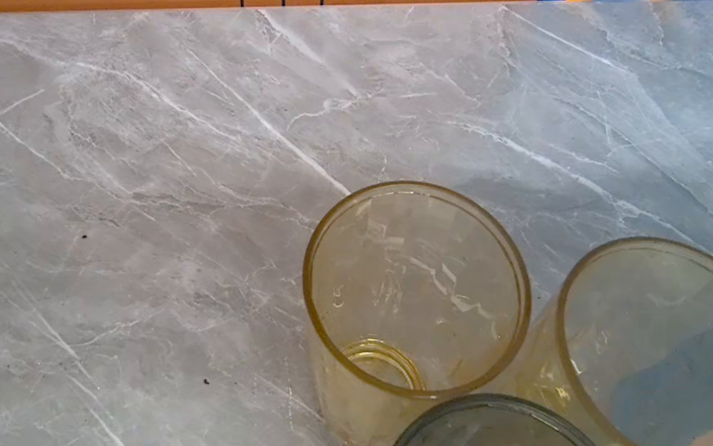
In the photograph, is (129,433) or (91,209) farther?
(91,209)

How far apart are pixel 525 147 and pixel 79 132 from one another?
33.0cm

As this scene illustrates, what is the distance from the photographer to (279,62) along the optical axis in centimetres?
44.6

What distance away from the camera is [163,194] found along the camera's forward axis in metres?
0.374

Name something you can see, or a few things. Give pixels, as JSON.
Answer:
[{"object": "yellow glass", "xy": [417, 297]}]

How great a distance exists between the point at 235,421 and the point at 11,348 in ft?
0.465

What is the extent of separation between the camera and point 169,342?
0.323 metres

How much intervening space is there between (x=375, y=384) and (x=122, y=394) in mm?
194

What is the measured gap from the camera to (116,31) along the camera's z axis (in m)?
0.446

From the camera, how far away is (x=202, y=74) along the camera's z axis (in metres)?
0.432

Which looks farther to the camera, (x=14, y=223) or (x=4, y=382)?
(x=14, y=223)

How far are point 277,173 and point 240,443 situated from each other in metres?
0.176

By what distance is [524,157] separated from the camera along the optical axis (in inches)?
16.61

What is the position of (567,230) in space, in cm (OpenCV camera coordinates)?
(14.1, 0.6, 39.3)

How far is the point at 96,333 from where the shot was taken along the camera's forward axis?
320mm

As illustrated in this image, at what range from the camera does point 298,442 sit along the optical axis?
0.303m

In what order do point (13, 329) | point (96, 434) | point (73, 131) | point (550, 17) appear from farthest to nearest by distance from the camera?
point (550, 17) > point (73, 131) > point (13, 329) > point (96, 434)

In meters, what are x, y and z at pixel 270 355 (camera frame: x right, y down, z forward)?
(-0.054, 0.075, 0.326)
